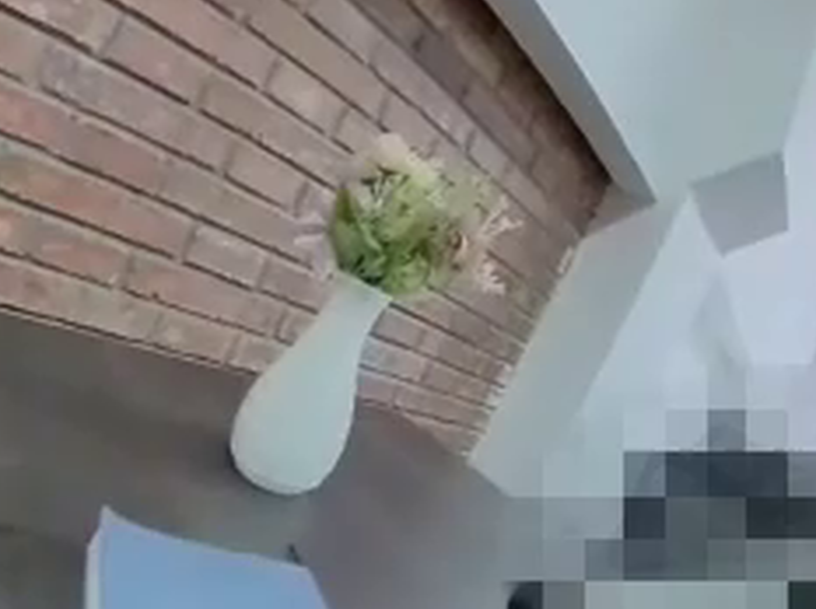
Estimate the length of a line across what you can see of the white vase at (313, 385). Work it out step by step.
Physical span ≈ 8.2 cm
Edge pixels: (267, 367), (351, 401)
Span in the image = √((351 - 267)² + (401 - 367)²) = 91 px
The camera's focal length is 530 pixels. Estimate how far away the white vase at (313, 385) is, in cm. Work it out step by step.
Distance from the camera = focal length · physical span / span in the image = 530 · 8.2 / 91 = 47.8 cm
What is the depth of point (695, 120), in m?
1.076
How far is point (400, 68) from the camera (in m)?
0.729
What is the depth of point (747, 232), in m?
1.274
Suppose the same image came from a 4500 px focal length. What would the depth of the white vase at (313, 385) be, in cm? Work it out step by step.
Distance from the camera = focal length · physical span / span in the image = 4500 · 8.2 / 91 = 405.5 cm
